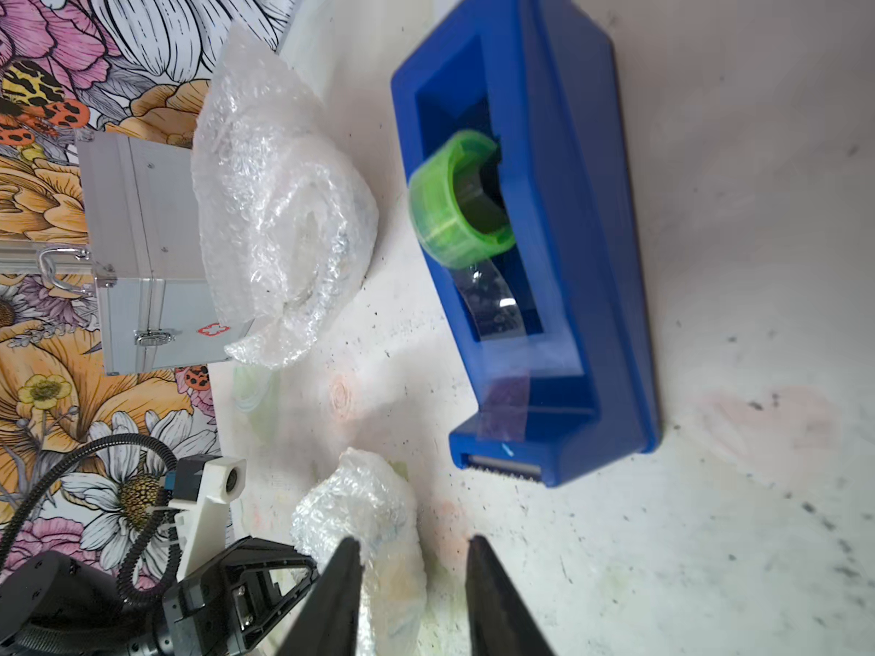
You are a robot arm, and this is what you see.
> For alignment with the blue tape dispenser at (566, 282), how should the TCP move sideways and vertically in the tool frame?
1: right: 0.045 m and down: 0.052 m
2: left: 0.045 m and up: 0.052 m
3: left: 0.045 m and down: 0.052 m
4: right: 0.045 m and up: 0.052 m
4: right: 0.045 m and up: 0.052 m
> For alignment with the green tape roll at (459, 198), how should the TCP move sideways and vertically in the tool frame?
1: right: 0.013 m and down: 0.073 m
2: right: 0.013 m and up: 0.073 m
2: right: 0.013 m and up: 0.073 m
> teleop check: sideways distance from claw to the silver metal case at (141, 255)?
1: right: 0.263 m
2: left: 0.263 m
2: left: 0.263 m
> Along the gripper's pointing direction, how far is the fingertip plane from the silver metal case at (141, 255)?
1: 0.499 m
2: 0.163 m
3: 0.285 m
4: 0.093 m
3: 0.285 m
> Still short of the green tape roll at (459, 198) after the jaws advance 0.1 m straight ahead?
1: No
2: Yes
1: No
> Would moving the gripper 0.02 m in its pointing direction leave it still before the blue tape dispenser at (566, 282)?
1: Yes
2: No
1: Yes
